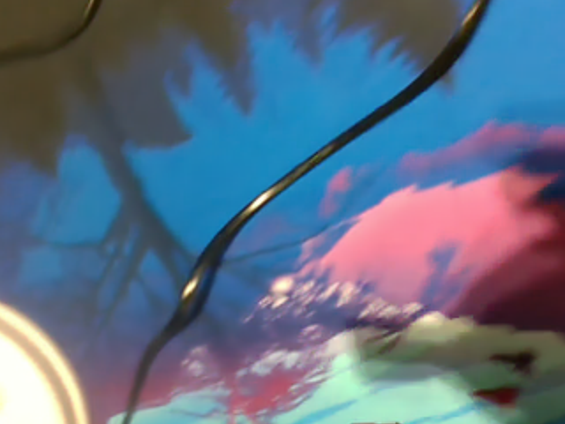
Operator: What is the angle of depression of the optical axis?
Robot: About 74°
